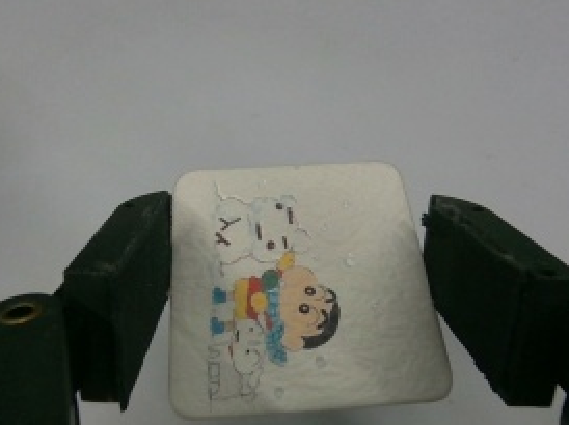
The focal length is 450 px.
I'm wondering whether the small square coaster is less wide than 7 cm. yes
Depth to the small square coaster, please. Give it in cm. around 8 cm
